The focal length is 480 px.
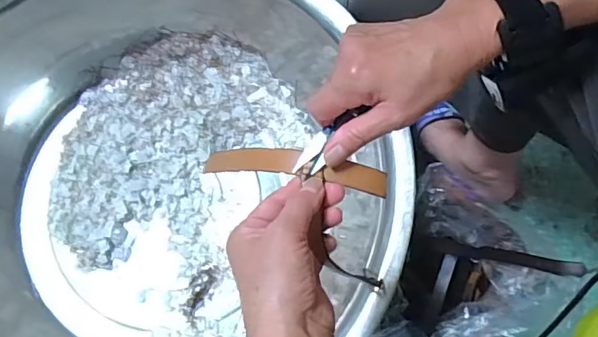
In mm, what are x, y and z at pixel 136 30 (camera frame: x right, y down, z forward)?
(-259, -220, 770)

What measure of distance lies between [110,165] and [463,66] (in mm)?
611

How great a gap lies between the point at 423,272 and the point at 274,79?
38.5cm

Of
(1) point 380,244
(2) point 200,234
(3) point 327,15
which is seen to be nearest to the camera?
(1) point 380,244

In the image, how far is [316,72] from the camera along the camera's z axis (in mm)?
726

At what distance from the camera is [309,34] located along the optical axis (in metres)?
0.70

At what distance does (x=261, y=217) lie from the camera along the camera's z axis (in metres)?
0.33

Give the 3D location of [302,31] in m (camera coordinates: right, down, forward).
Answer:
(0.004, -0.201, 0.709)

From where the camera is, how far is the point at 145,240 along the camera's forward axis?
0.74m

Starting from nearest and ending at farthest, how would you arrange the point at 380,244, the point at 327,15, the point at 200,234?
1. the point at 380,244
2. the point at 327,15
3. the point at 200,234

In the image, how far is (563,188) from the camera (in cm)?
75.1

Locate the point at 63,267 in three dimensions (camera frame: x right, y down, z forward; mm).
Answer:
(-352, 148, 721)

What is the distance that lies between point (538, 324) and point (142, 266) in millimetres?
537

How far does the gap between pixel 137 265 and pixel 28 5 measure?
0.40m

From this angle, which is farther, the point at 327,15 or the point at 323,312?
the point at 327,15

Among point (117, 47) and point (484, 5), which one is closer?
point (484, 5)

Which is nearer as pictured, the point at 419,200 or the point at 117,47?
the point at 419,200

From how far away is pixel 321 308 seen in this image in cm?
28.5

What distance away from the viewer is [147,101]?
0.79m

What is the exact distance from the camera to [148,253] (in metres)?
0.73

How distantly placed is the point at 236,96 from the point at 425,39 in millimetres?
519

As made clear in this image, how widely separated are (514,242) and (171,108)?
548 mm

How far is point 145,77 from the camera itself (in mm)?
807
